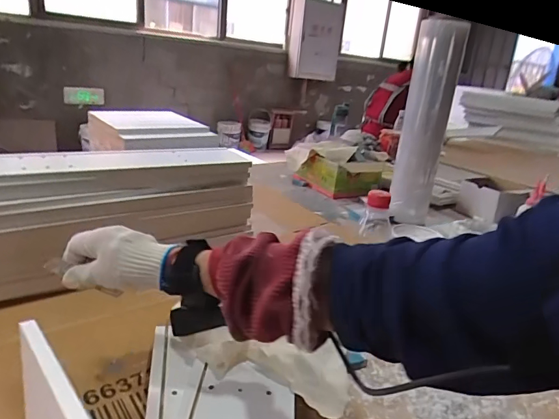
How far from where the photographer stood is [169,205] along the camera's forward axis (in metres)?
0.730

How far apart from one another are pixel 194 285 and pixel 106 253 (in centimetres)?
9.8

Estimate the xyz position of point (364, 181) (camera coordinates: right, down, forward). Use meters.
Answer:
(0.263, -0.085, 1.291)

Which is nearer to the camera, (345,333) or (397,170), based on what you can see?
(345,333)

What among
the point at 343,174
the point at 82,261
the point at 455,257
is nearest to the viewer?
the point at 455,257

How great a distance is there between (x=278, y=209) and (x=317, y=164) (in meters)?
0.248

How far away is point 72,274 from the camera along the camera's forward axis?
1.501 feet

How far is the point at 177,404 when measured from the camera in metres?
0.446

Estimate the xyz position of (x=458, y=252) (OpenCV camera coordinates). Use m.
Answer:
(0.119, 0.028, 0.278)

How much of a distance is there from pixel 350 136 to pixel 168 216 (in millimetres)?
1259

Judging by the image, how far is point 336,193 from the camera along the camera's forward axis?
4.170 feet

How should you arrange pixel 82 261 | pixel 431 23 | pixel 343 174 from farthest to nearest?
pixel 343 174 → pixel 431 23 → pixel 82 261

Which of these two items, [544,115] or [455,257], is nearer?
[455,257]

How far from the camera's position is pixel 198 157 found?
81.3 centimetres

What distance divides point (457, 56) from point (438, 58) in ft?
0.218

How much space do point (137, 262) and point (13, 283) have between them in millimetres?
306

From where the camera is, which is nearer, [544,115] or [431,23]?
[431,23]

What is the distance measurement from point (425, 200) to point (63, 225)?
0.867 m

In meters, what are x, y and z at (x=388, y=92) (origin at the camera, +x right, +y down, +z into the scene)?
(0.592, -0.636, 2.266)

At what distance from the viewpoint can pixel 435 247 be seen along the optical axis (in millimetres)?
293

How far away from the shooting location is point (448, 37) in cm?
99.6

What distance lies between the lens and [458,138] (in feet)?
7.314

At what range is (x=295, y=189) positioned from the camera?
1344 mm
